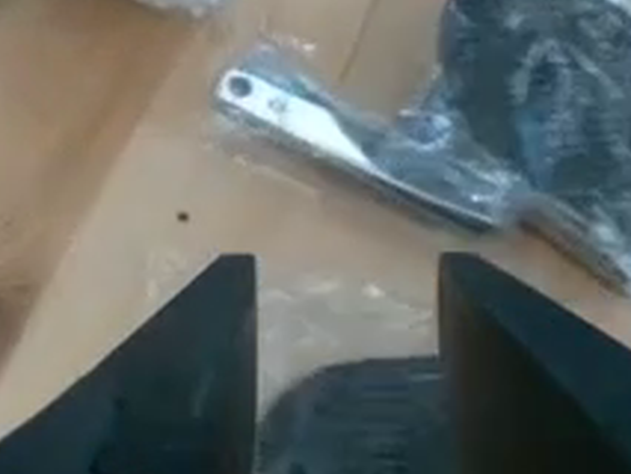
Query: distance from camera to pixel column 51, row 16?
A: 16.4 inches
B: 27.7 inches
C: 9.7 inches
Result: C
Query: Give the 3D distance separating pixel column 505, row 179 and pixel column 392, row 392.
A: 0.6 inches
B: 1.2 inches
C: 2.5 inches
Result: C
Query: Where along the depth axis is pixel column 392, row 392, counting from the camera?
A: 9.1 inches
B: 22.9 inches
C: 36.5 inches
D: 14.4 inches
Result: A
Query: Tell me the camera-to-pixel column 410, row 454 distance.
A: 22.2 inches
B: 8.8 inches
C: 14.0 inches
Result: B
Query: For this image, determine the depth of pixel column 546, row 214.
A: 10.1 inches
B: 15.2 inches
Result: A
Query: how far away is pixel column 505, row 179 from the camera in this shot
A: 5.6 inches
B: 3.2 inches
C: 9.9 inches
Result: C
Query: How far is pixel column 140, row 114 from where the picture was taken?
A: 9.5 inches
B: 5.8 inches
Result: A
